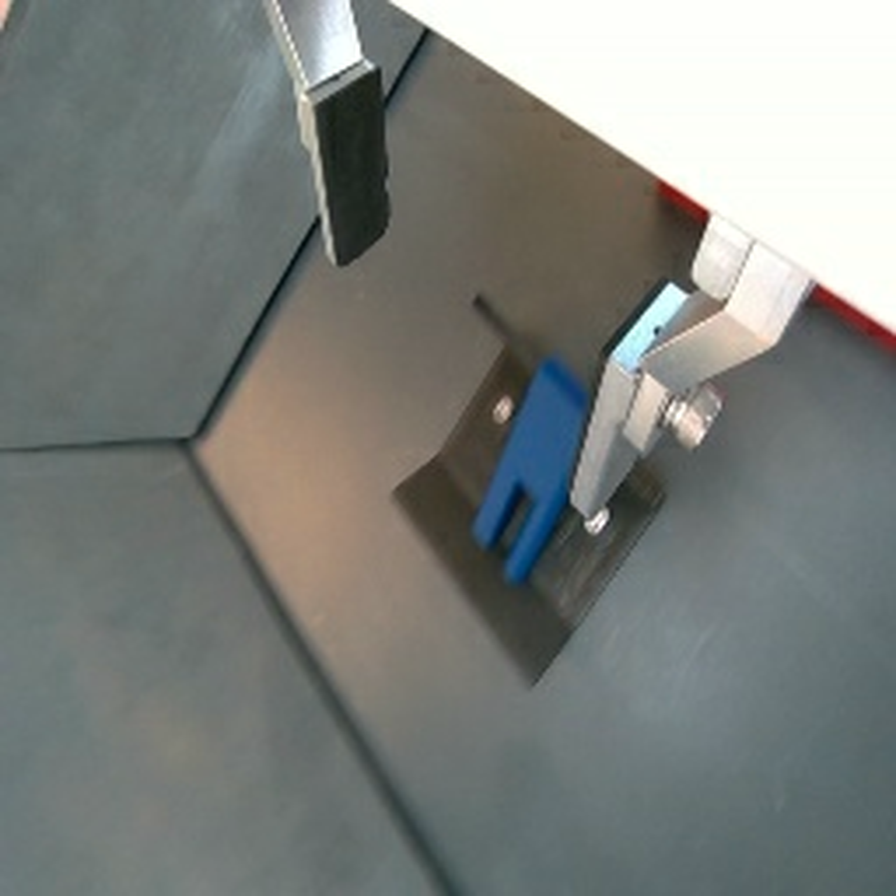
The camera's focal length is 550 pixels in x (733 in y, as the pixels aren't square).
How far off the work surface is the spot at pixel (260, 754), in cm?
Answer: 4.4 cm.
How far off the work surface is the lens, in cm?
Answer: 34.0 cm.
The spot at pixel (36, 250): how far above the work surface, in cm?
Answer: 10.6 cm.
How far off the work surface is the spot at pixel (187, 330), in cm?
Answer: 3.4 cm.
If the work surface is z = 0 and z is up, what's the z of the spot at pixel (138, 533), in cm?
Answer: 4.5 cm.
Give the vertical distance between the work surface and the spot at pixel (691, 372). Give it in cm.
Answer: 23.9 cm.
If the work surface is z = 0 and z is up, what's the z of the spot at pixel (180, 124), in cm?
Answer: 7.7 cm.
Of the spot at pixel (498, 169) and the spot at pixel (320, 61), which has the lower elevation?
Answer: The spot at pixel (498, 169).
